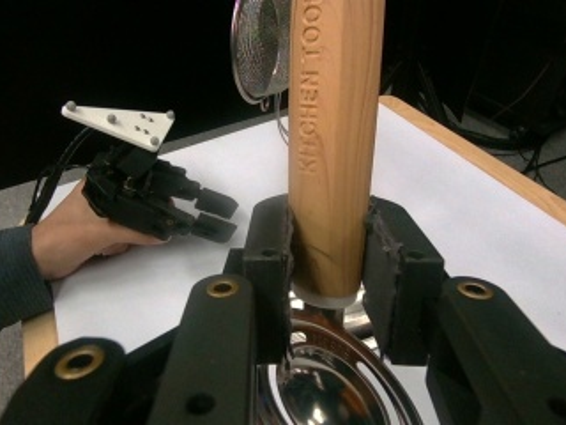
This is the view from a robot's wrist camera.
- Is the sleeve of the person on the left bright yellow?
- No, it is dark.
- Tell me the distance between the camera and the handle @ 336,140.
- 8.8 cm
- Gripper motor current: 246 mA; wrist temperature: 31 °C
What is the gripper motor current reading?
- The gripper motor current is 246 mA.
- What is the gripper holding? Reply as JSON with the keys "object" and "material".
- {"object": "handle", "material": "wood"}
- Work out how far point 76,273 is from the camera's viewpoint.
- 39.4 cm
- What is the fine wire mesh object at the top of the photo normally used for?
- It is normally used for straining liquids or sifting dry ingredients.
